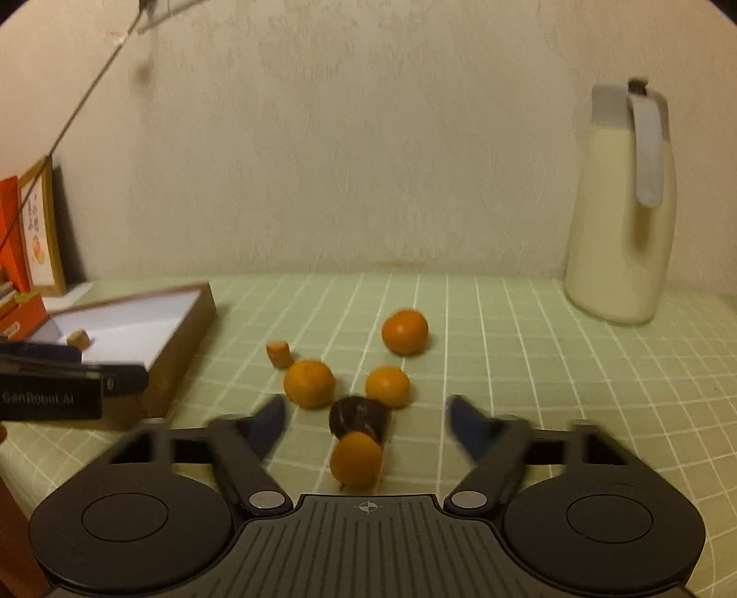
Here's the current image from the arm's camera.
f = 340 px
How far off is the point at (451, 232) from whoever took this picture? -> Around 18.0 inches.
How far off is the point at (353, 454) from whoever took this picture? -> Around 7.5 inches.
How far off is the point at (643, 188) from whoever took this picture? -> Around 8.4 inches.
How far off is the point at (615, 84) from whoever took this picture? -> Around 8.7 inches.
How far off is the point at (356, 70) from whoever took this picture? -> Around 14.4 inches.
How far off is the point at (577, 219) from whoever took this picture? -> Around 13.3 inches.
